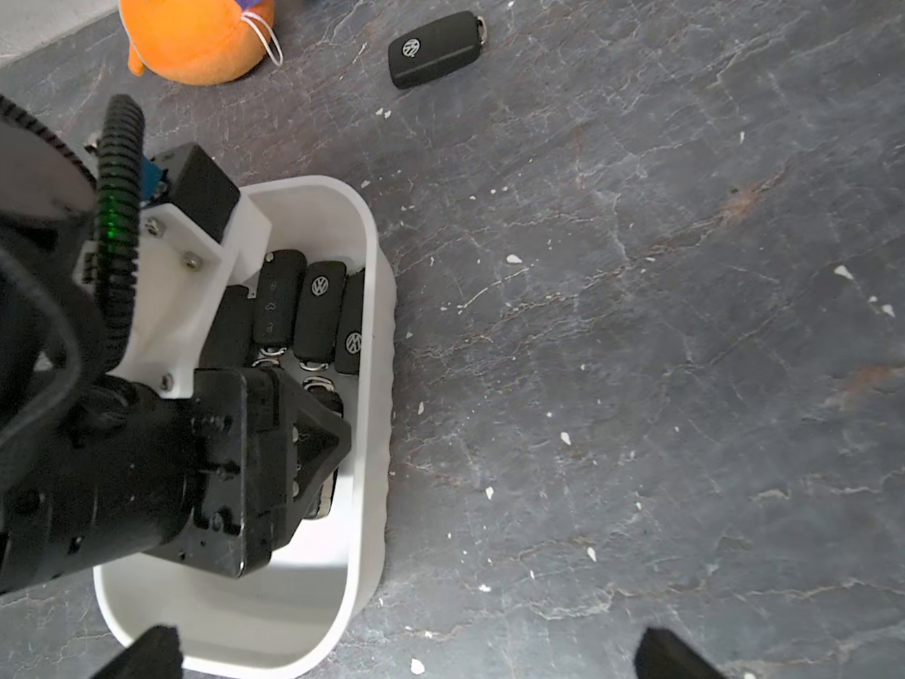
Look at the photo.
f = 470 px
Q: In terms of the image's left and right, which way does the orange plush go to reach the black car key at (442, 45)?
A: Right
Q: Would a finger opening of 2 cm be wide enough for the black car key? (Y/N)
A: N
